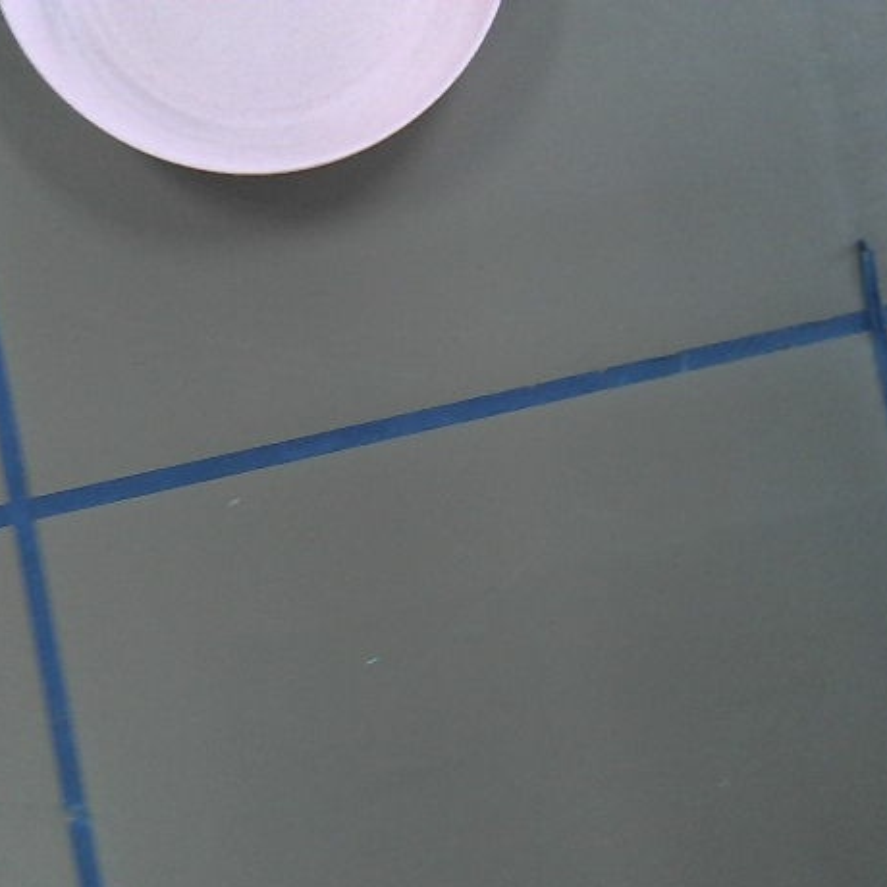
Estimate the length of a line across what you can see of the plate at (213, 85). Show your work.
Real size ~ 16.2 cm
Opposite edges: (51, 86), (450, 86)
Size in the image = 450 - 51 = 399 px
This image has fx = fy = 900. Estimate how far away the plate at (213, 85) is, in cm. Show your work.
Depth = focal length * real size / size in the image = 900 * 16.2 / 399 = 36.5 cm
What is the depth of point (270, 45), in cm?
38.6
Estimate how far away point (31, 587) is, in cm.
37.9
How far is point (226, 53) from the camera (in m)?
0.39
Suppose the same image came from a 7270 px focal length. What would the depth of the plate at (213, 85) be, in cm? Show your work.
Depth = focal length * real size / size in the image = 7270 * 16.2 / 399 = 295.2 cm
